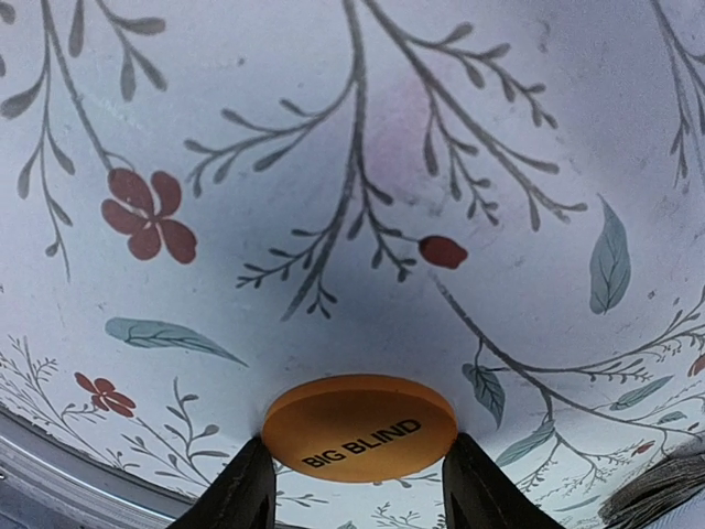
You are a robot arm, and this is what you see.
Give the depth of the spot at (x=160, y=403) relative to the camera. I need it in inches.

approx. 3.3 inches

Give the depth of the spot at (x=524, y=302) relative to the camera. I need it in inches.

approx. 2.5 inches

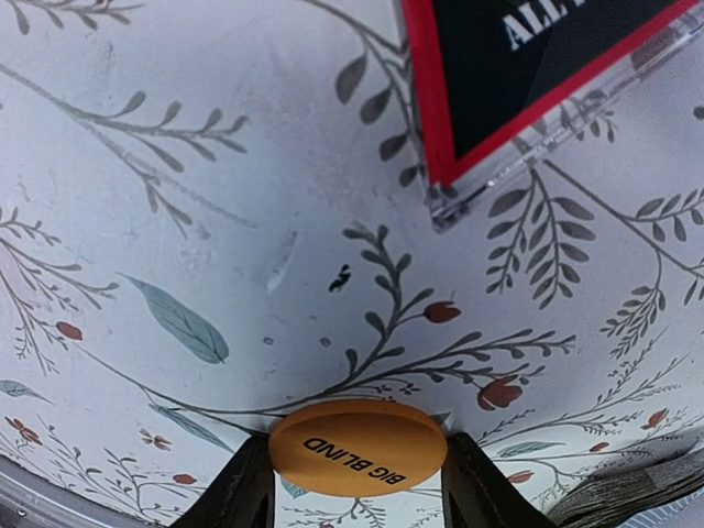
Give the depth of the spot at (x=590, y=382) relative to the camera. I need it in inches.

approx. 3.2 inches

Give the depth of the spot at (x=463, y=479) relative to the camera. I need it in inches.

approx. 3.0 inches

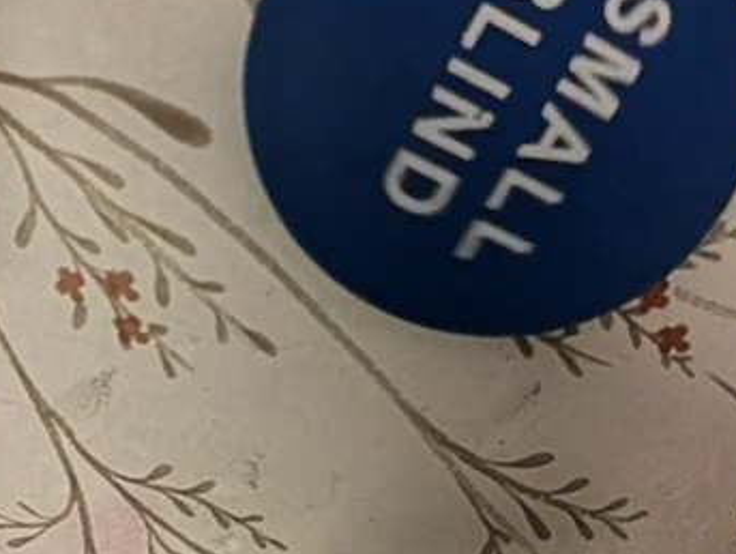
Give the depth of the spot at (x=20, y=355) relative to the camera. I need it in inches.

approx. 3.2 inches

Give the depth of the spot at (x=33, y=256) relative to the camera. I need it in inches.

approx. 3.0 inches

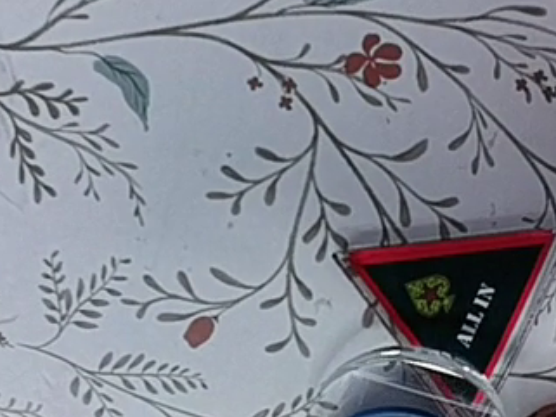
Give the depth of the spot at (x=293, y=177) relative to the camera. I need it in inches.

approx. 6.6 inches

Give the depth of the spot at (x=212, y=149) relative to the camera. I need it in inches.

approx. 6.7 inches

